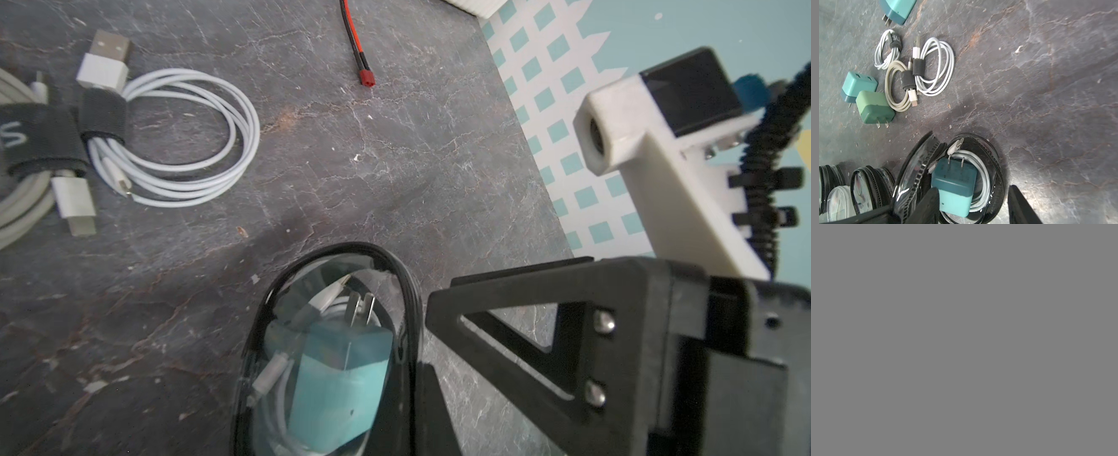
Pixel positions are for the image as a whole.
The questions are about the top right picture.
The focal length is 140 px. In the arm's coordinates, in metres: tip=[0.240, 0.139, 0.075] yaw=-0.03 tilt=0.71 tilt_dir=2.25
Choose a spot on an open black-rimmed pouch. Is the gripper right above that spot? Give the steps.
Open black-rimmed pouch: pixel (994, 170)
Spot straight below the gripper: (1000, 174)
Gap right in the image ≈ -0.007 m
Gap up in the image ≈ 0.002 m
Image right, in the arm's axes = (cos(yaw), sin(yaw)) = (cos(-0.03), sin(-0.03)) = (1.000, -0.030)
Image up, in the arm's axes = (-sin(yaw), cos(yaw)) = (0.030, 1.000)
Move = gap right · image right + gap up · image up = -0.007 · (1.000, -0.030) + 0.002 · (0.030, 1.000) = (-0.007, 0.002) m
New position = tip + move = (0.240, 0.139) + (-0.007, 0.002) = (0.233, 0.141) m
Length of the move = √((-0.007)² + 0.002²) = 0.007 m
Lined up (within 0.02 m)? 0.007 < 0.02, so yes
